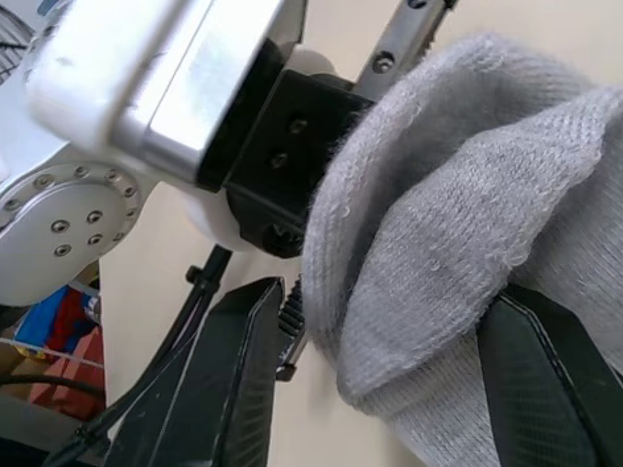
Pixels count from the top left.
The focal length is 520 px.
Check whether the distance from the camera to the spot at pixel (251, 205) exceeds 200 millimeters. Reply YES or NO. NO
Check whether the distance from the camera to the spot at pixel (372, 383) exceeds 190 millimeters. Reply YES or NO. NO
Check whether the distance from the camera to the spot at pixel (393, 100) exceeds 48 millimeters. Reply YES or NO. YES
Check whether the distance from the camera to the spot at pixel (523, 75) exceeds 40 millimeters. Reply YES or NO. YES
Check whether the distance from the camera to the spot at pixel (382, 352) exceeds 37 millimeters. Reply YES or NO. YES
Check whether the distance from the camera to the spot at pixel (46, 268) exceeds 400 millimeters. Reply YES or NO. NO
